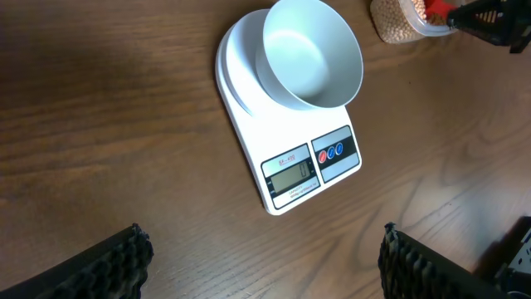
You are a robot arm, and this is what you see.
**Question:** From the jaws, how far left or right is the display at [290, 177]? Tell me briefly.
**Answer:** Should be 26 mm right.

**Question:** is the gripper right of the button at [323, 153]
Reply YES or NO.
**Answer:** NO

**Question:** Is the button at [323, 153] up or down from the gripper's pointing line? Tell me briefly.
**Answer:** Move the gripper down.

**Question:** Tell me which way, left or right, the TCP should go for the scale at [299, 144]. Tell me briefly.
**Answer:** Going by the photo, right.

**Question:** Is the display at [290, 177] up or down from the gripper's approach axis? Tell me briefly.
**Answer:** Go down.

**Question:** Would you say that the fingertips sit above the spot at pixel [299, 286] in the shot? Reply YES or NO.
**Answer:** YES.

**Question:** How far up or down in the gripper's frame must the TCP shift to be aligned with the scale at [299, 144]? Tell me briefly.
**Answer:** Go 61 mm down.

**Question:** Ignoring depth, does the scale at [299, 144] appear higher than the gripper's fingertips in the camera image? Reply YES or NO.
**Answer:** YES.

